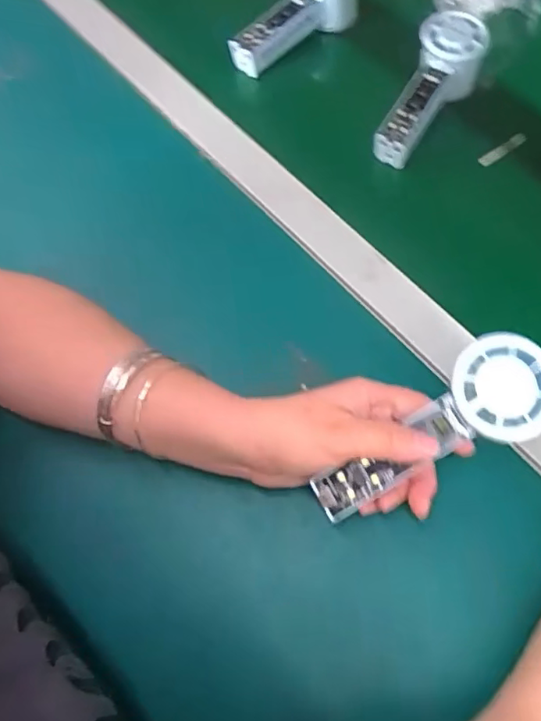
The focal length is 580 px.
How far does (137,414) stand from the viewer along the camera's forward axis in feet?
1.220

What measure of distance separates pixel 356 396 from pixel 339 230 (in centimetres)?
17.4

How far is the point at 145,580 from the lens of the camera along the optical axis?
385 millimetres

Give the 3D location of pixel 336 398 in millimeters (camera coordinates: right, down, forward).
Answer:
(41, 22, 351)

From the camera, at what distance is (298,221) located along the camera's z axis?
0.483 metres

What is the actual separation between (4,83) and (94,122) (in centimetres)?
9.7

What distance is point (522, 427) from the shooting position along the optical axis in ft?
1.019

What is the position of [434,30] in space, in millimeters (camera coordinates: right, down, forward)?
(146, -296, 484)

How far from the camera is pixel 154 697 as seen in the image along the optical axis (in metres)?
0.353

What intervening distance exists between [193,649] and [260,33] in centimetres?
50.7

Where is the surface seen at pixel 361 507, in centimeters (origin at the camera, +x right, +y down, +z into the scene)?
(5.6, 8.7, 35.3)

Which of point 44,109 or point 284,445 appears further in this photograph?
point 44,109

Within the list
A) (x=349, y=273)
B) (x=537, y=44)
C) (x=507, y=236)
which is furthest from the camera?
(x=537, y=44)

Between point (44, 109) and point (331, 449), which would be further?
point (44, 109)

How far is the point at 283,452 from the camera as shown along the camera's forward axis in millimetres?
343

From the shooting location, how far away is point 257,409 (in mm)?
367

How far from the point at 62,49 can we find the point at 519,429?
1.771 feet

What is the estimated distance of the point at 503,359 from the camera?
1.045 ft

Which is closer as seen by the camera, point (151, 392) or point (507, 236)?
point (151, 392)

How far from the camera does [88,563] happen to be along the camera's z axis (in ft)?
1.275

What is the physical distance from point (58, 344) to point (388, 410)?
212 millimetres

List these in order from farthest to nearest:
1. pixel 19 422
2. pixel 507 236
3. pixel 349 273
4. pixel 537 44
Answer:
pixel 537 44
pixel 507 236
pixel 349 273
pixel 19 422

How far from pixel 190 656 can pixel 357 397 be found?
0.179m
